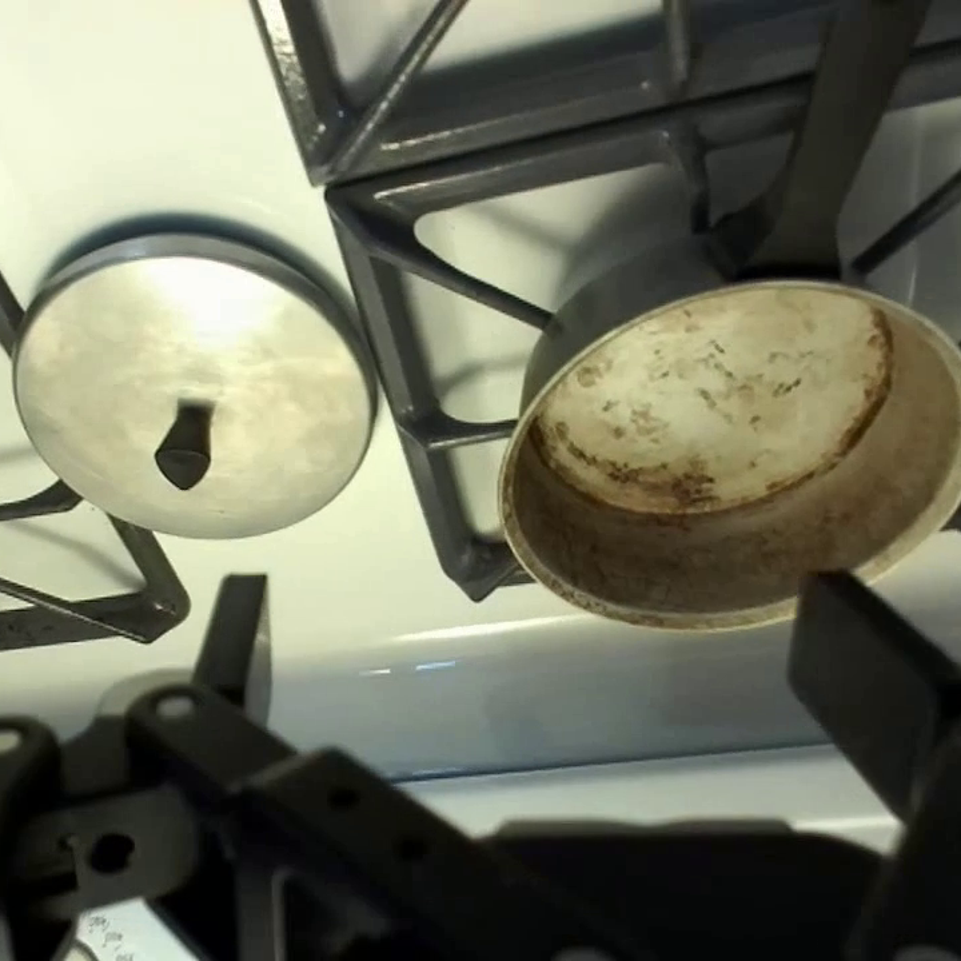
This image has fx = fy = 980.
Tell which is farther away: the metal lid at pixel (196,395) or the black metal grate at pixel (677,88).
metal lid
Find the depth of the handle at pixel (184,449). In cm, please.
39.0
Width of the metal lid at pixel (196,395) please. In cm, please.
15.0
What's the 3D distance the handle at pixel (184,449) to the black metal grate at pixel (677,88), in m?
0.222
